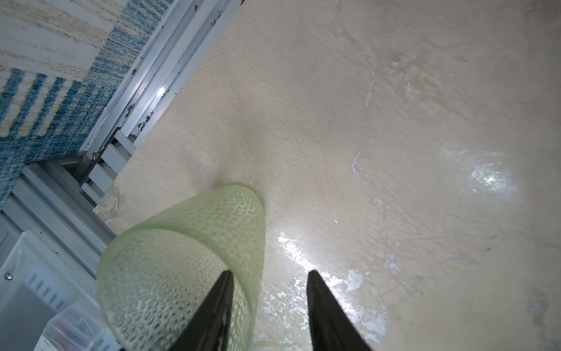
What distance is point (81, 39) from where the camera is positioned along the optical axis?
0.538 ft

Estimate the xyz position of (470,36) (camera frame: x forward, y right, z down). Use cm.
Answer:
(13.1, 13.5, -8.3)

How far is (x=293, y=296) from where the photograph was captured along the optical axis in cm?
19.0

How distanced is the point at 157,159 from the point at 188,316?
128 mm

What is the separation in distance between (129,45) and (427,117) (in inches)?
10.94

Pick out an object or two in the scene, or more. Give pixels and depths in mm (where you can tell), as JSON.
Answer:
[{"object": "table", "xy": [394, 121], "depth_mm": 147}, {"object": "yellow-green cup", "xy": [169, 267]}]

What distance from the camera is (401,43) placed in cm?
13.7

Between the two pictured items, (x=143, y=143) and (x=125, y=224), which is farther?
(x=125, y=224)

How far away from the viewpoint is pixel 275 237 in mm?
181

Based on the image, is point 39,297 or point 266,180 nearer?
point 266,180

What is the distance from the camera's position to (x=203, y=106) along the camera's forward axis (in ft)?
0.548

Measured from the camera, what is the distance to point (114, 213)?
20.3 centimetres

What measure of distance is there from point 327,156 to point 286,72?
0.069 metres

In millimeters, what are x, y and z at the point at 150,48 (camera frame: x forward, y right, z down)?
(215, -130, -124)

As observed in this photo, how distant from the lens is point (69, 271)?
0.227 meters

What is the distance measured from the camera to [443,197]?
152mm

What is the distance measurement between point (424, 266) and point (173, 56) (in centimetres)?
29.8

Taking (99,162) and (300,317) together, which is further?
(99,162)
